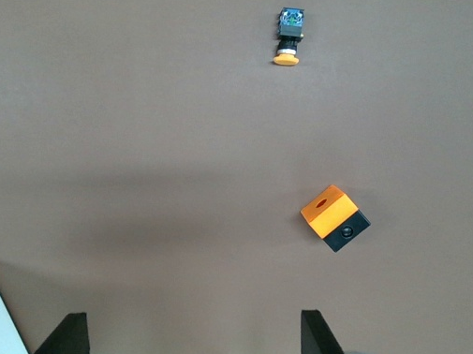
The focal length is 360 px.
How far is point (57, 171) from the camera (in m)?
0.629
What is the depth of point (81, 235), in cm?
65.2
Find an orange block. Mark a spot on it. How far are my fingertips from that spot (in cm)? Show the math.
Where the fingertips would meet: at (194, 317), depth ≈ 16.4 cm
Orange block: at (330, 210), depth ≈ 55.2 cm
Forward = object depth - fingertip depth = 55.2 - 16.4 = 38.8 cm
Right of the fingertips ≈ 18.1 cm
Down from the fingertips ≈ -2.3 cm
Distance = √(forward² + right² + down²) = √(38.8² + 18.1² + (-2.3)²) = 42.9 cm
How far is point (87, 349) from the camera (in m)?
0.155
